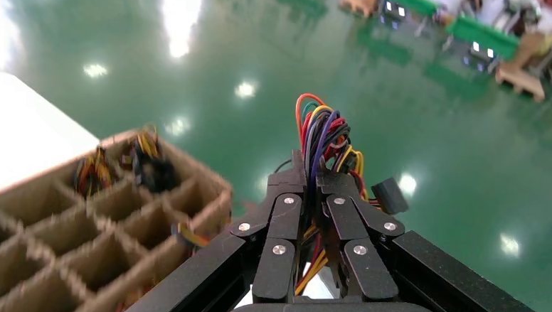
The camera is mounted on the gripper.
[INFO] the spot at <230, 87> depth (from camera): 145.2 centimeters
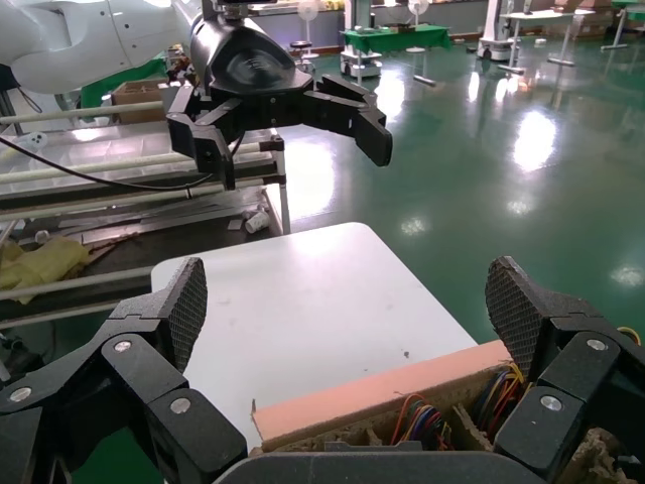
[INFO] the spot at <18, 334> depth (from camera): 204.6 centimeters
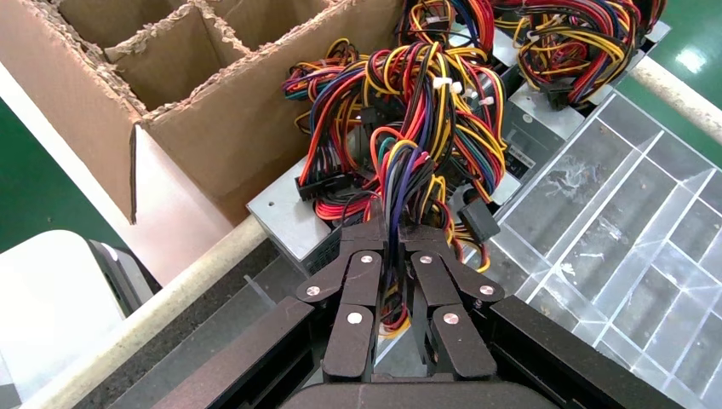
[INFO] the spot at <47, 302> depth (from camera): 84.2 centimeters
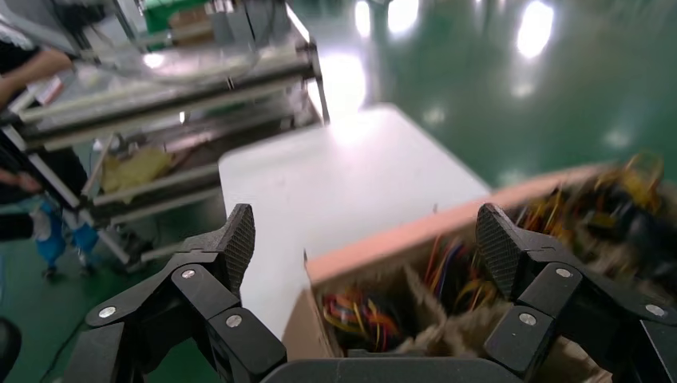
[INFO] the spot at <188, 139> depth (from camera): 182.3 centimeters
